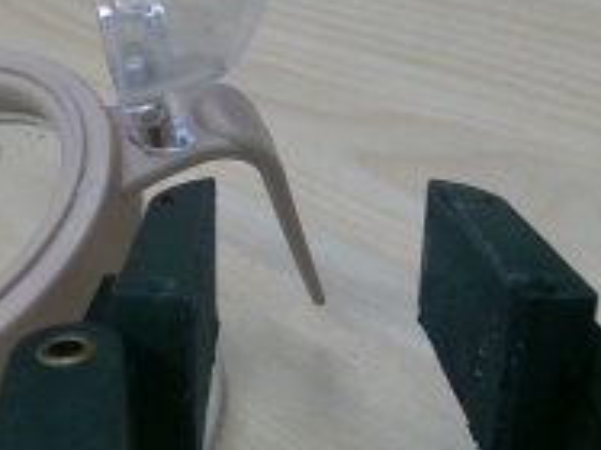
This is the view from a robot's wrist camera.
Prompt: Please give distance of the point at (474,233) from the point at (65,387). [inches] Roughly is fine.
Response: Roughly 2 inches in a straight line.

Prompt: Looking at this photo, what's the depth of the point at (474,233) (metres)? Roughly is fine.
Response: Looks like 0.09 metres.

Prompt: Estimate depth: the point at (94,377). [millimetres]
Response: Roughly 65 millimetres.

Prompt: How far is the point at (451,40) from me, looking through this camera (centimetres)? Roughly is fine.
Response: Its depth is about 26 centimetres.

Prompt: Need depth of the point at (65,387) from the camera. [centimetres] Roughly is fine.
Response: I'd estimate 6 centimetres.

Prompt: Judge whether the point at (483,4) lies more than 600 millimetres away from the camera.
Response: No.

